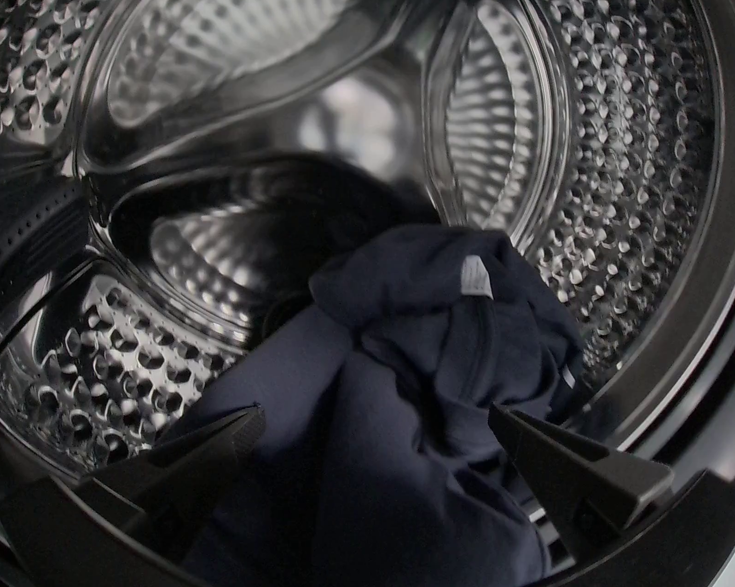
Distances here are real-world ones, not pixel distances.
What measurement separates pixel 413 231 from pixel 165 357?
24.5 centimetres

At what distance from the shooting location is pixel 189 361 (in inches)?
8.00

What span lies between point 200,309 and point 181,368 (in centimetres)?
6.5

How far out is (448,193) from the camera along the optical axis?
19.2 cm

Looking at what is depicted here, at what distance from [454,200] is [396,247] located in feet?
0.375

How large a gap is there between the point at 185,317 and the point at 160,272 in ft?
0.185

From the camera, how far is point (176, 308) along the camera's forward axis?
0.206m

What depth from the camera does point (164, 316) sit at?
19.6 centimetres

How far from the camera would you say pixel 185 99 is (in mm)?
110

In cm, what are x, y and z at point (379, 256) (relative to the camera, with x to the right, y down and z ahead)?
(0.6, -1.9, 12.3)

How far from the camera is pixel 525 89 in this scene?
18.0 centimetres

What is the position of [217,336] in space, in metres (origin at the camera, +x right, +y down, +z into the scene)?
(-0.169, 0.049, 0.240)

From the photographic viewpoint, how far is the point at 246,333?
25.8cm

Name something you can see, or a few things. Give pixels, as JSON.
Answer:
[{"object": "drum", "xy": [630, 120]}]

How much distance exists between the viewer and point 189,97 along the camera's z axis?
0.110m
